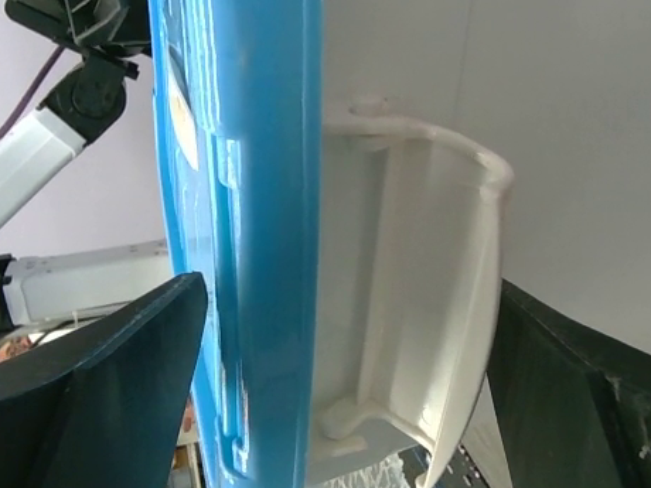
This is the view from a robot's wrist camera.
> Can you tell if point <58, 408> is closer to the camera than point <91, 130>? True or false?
true
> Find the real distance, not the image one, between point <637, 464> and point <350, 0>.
8.9 centimeters
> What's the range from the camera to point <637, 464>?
6.7 centimeters
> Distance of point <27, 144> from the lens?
52.5 centimeters
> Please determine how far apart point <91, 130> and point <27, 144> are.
5.9 centimeters
